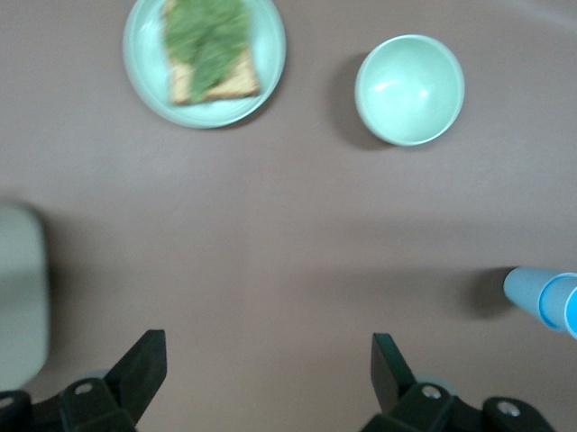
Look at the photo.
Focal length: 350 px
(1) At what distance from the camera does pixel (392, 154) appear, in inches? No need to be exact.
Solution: 20 in
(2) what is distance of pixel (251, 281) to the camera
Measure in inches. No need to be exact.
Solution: 20 in
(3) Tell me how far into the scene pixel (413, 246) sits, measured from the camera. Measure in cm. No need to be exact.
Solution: 51 cm
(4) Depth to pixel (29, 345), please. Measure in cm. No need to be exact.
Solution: 44 cm
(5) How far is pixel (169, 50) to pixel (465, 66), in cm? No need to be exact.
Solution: 40 cm
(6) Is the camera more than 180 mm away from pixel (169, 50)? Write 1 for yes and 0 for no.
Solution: 1
